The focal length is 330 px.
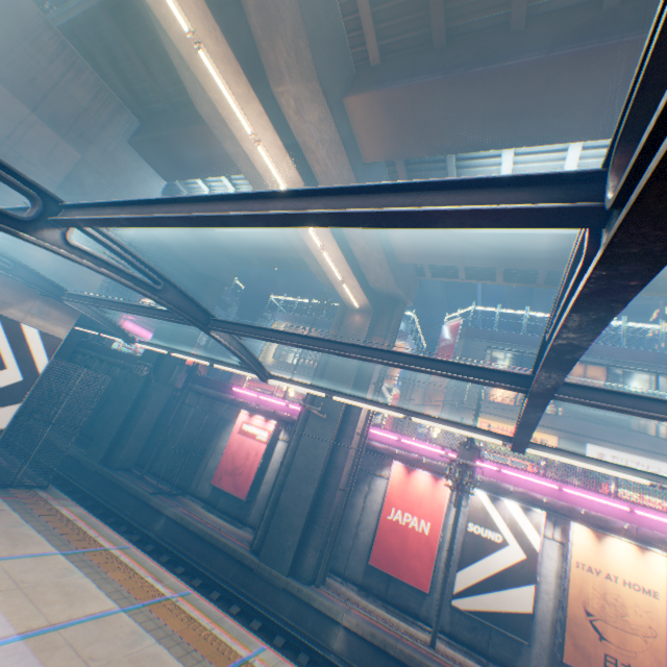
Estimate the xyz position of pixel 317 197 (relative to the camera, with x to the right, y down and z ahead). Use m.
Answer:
(-0.15, -1.28, 3.13)

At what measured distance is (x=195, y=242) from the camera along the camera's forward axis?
20531 mm

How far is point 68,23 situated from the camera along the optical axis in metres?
11.6

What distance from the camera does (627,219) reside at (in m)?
1.42

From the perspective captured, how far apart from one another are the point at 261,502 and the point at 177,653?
11012 millimetres

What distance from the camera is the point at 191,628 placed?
8273 mm

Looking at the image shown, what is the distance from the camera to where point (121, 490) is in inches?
727

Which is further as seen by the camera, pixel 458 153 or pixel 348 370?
pixel 348 370

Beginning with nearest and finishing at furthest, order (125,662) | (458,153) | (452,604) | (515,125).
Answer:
(125,662) → (515,125) → (458,153) → (452,604)

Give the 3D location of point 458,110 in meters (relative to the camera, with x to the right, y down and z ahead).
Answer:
(3.21, -5.73, 8.59)

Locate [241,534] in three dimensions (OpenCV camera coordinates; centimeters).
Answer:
(-460, 1001, 1664)

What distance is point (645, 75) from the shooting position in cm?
149

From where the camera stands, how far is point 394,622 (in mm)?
12875

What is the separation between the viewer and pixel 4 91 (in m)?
10.7

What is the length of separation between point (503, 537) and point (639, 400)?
11.5 meters

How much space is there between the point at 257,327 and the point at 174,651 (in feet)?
24.1

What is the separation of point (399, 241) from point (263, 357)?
28.4 meters

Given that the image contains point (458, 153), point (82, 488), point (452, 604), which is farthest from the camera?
point (82, 488)

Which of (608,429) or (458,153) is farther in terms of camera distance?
(608,429)

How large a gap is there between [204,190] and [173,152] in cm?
375

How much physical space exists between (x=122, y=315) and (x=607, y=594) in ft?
141

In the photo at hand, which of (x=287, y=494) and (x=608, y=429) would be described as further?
(x=608, y=429)

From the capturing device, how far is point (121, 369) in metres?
27.3
